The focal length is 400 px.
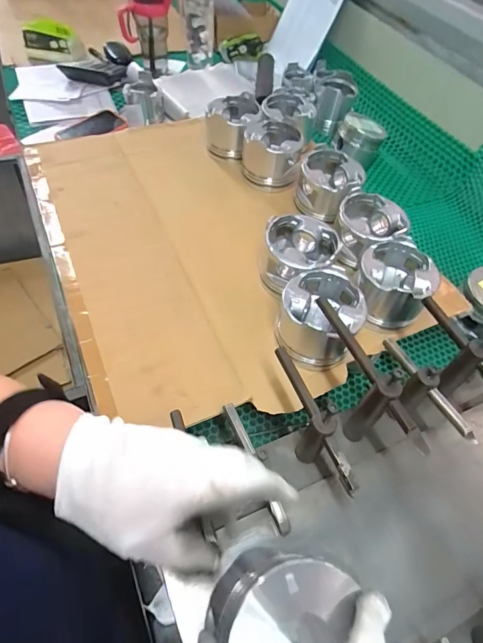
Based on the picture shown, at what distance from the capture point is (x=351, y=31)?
113.8 centimetres

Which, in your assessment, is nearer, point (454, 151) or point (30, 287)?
point (454, 151)

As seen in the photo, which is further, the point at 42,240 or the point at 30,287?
the point at 30,287

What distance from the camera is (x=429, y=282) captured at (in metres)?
0.52

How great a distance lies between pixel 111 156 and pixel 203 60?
0.72m

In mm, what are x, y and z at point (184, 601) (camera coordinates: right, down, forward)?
(-58, 288, 408)

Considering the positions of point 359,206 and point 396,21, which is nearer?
point 359,206

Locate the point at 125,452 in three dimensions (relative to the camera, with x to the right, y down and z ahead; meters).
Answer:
(-0.078, 0.088, 0.267)

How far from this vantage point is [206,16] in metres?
1.14

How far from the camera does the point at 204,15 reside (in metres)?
1.14

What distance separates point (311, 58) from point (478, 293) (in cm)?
98.7

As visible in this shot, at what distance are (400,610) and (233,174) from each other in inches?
27.30

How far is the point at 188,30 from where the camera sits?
1.22 metres

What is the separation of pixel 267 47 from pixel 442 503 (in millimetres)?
1399

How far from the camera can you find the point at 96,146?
0.78m

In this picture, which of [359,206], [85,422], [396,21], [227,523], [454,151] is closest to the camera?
[85,422]

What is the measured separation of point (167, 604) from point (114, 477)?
10.89 inches

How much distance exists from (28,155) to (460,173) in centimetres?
92.2

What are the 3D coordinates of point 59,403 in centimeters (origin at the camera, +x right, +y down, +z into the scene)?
(-13.2, 6.0, 28.9)

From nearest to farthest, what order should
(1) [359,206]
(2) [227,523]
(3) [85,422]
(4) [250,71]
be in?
(3) [85,422]
(2) [227,523]
(1) [359,206]
(4) [250,71]

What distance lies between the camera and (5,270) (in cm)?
125.8

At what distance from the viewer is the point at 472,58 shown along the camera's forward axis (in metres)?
1.04

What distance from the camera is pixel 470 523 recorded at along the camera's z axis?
15.82 inches
